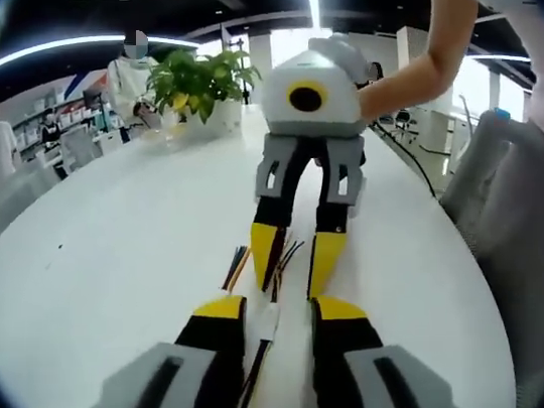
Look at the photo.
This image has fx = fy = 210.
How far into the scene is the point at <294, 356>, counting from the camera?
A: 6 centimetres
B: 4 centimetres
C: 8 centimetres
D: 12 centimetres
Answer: D
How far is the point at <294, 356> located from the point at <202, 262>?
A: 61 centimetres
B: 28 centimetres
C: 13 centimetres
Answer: C
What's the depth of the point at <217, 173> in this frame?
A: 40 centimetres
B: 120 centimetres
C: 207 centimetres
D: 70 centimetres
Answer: A
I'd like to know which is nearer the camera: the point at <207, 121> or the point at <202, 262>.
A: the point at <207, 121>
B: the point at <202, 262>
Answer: B
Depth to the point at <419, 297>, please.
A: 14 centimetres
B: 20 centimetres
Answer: A
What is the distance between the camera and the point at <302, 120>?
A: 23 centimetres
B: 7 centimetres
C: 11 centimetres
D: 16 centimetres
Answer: D
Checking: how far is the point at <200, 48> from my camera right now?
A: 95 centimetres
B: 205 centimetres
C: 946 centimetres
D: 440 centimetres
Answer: D
